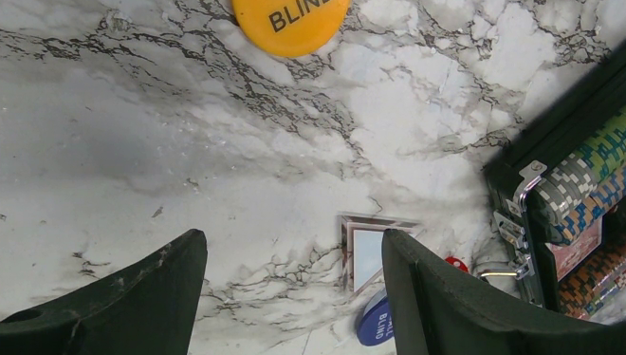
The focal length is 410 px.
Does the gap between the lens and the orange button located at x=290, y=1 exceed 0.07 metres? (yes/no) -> yes
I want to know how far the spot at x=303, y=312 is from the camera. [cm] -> 26.1
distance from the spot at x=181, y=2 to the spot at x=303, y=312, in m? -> 0.193
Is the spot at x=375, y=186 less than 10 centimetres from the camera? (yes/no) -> no
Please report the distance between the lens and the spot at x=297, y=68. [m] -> 0.174
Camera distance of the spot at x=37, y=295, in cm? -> 16.9
